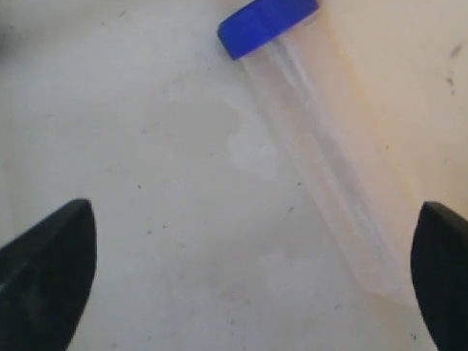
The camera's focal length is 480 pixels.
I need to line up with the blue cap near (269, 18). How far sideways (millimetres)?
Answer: 3mm to the right
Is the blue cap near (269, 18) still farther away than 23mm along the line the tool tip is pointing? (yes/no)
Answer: yes
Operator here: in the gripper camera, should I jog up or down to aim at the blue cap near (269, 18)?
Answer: up
